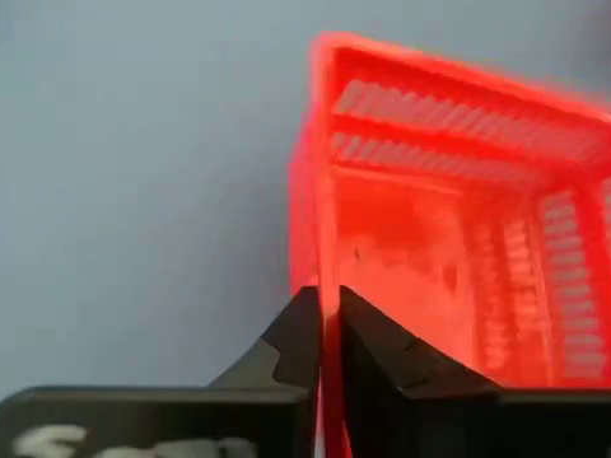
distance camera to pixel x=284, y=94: 216 millimeters
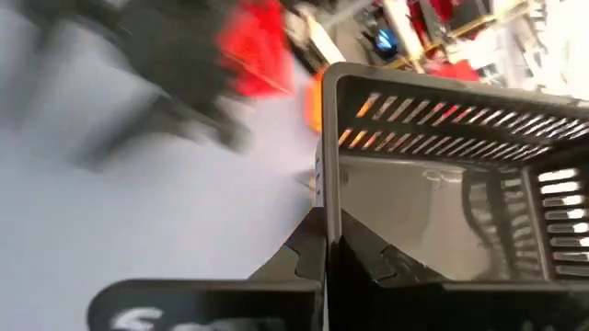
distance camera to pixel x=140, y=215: 250 millimeters
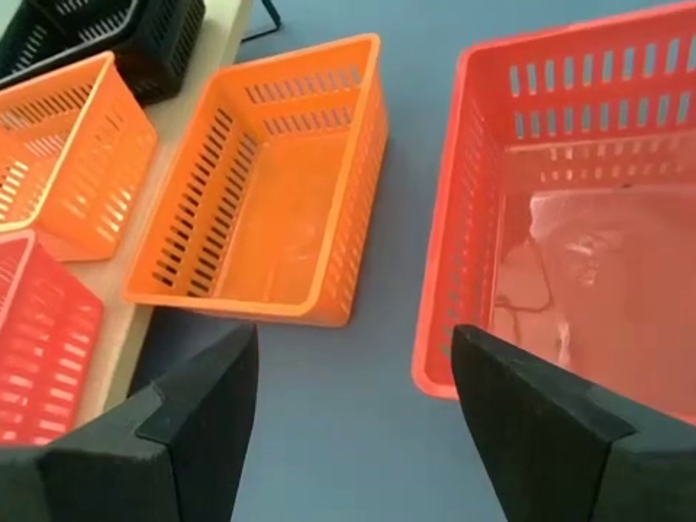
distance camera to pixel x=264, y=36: 383 millimeters
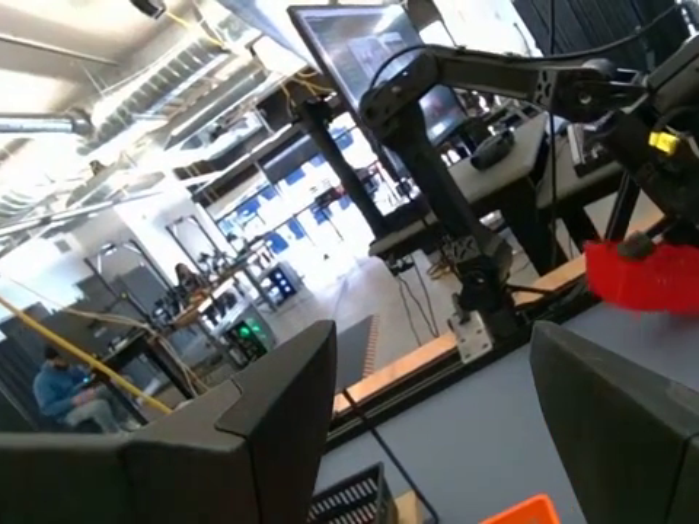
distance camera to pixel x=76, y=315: 4375 millimeters
